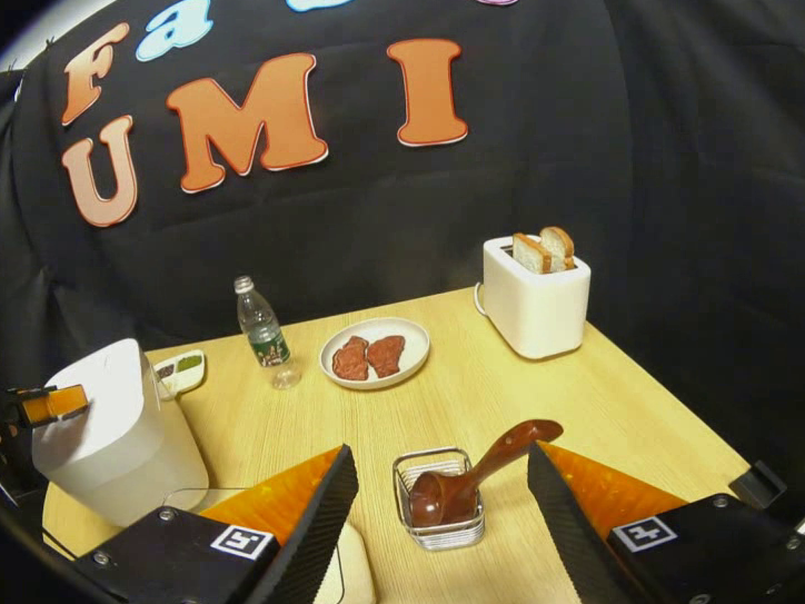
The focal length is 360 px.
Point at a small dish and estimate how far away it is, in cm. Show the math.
Position in the image: (389, 326)
Opposite edges: (320, 365), (429, 343)
Apparent size = √((429 − 320)² + (365 − 343)²) = 111 px
Physical size ≈ 20.1 cm
Depth = focal length × physical size / apparent size = 360 × 20.1 / 111 = 65.2 cm
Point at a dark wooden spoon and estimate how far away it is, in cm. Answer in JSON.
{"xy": [444, 493], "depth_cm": 25.2}
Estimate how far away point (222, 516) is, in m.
0.07
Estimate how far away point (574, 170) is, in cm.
80.5
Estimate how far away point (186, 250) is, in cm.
69.0
